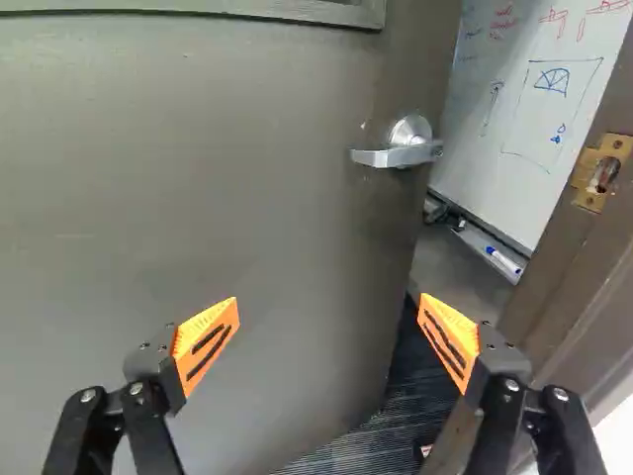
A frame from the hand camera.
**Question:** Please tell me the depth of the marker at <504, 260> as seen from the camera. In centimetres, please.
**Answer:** 67.9 cm.

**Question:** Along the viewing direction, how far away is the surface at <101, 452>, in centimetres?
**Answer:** 8.6 cm.

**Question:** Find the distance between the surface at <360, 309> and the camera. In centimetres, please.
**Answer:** 59.0 cm.

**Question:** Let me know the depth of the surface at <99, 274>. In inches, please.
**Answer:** 12.2 in.

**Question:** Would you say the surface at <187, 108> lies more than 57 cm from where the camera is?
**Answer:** No.

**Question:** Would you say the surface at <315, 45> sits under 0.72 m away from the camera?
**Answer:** Yes.

